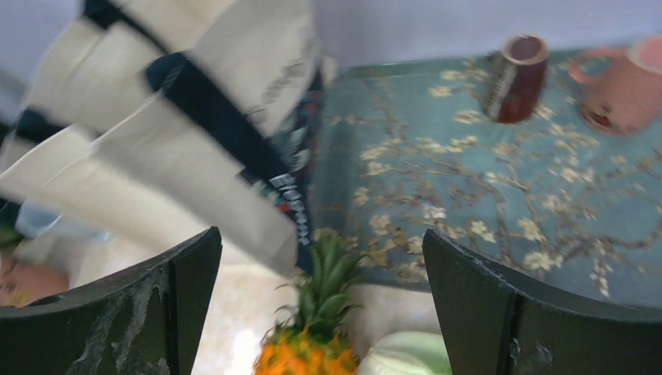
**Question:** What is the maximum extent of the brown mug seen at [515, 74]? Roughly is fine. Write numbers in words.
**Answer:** ten centimetres

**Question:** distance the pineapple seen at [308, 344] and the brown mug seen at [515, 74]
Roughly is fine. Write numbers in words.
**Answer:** thirty-four centimetres

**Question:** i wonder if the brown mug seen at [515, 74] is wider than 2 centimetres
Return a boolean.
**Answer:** true

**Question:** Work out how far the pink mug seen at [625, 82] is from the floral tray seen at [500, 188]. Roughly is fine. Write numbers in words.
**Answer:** fifteen centimetres

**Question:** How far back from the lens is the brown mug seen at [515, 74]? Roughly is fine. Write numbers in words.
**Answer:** thirty-five centimetres

